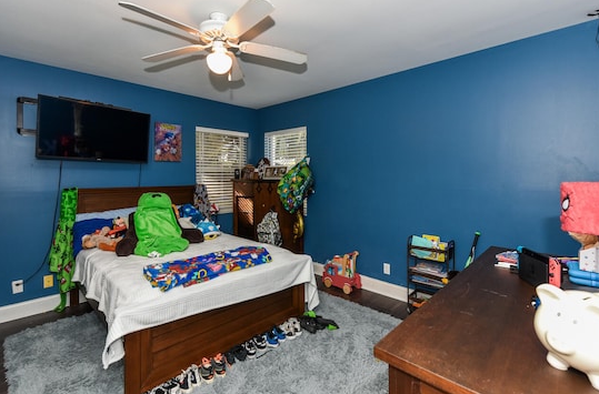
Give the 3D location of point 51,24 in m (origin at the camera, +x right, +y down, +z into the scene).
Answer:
(-1.86, -1.29, 2.18)

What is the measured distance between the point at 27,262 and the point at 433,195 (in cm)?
410

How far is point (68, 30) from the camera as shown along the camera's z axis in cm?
227

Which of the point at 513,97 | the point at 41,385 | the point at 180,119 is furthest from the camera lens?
the point at 180,119

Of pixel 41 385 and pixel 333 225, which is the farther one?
pixel 333 225

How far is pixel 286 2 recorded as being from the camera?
1957mm

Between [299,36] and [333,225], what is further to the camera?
[333,225]

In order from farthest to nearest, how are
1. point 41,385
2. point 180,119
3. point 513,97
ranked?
point 180,119 → point 513,97 → point 41,385

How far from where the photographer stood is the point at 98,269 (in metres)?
2.32

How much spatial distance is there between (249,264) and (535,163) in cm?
248

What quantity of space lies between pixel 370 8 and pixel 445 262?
2.33 meters

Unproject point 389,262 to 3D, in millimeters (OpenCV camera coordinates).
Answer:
(1004, 729, 3485)

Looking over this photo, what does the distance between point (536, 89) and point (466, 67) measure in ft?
1.99

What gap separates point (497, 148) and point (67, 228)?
4.14m

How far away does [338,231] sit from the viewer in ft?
13.0

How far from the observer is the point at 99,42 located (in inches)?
97.7

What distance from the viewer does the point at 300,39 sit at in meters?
2.48

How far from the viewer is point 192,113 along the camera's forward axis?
13.4 feet

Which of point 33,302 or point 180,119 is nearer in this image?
point 33,302

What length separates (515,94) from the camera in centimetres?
260

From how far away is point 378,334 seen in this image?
2.65m

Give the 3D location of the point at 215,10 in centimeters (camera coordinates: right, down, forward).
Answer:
(-58, -129, 203)

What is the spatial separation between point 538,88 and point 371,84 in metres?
1.57
